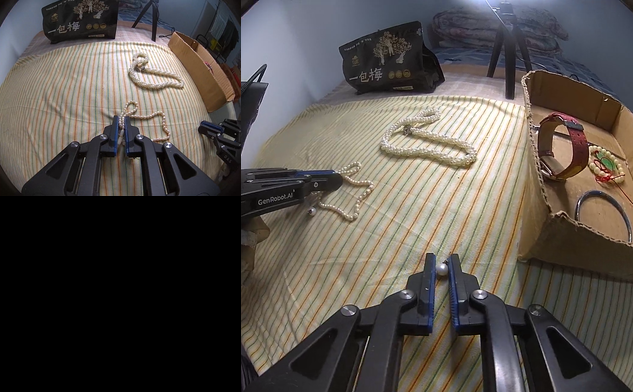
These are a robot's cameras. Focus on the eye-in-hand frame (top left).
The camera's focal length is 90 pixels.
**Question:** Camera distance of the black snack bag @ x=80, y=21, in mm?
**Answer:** 179 millimeters.

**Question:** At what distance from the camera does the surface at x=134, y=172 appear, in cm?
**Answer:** 8.9 centimeters.

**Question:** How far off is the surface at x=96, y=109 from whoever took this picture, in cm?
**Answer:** 12.7 centimeters.

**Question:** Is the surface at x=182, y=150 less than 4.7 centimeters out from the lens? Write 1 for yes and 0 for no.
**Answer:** 0

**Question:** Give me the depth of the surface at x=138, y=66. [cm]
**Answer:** 18.0 centimeters.

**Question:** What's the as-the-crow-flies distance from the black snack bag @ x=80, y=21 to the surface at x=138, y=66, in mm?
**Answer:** 211 millimeters.

